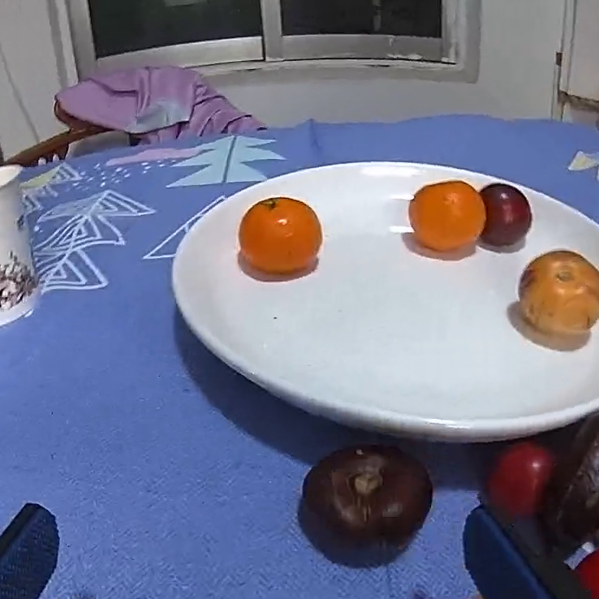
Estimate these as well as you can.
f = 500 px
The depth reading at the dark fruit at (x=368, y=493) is 14 centimeters.
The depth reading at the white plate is 23 centimeters.
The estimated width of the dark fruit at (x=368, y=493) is 4 centimeters.
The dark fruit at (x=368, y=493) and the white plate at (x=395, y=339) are 11 centimeters apart.
